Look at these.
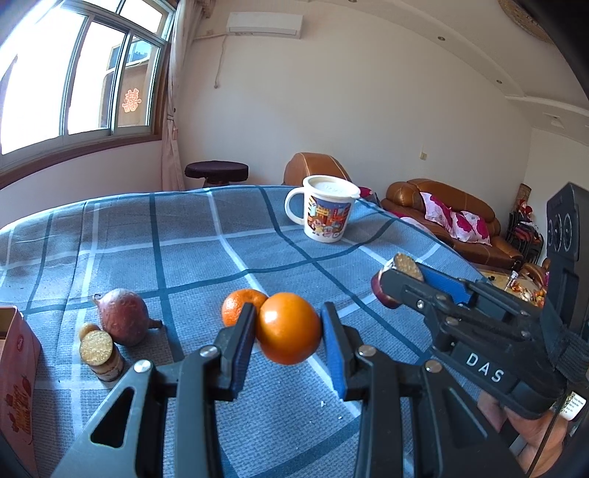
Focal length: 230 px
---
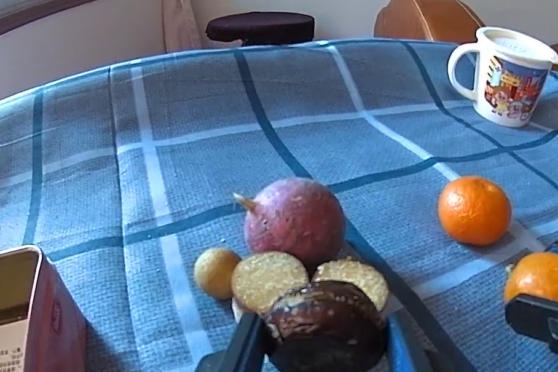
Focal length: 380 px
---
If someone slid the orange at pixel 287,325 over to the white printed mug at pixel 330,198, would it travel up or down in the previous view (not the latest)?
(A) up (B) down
(A)
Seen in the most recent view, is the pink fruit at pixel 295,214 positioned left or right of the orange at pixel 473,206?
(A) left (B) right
(A)
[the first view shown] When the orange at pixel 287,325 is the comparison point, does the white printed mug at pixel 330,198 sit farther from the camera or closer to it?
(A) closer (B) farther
(B)
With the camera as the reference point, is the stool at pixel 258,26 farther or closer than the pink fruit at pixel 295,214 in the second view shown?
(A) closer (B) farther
(B)
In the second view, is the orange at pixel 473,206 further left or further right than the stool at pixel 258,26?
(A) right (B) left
(A)
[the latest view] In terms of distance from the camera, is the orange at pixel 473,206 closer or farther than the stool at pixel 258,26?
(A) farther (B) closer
(B)
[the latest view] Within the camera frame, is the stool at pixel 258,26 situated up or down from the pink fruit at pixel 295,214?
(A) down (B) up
(B)
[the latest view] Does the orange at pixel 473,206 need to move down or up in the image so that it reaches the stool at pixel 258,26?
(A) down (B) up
(B)
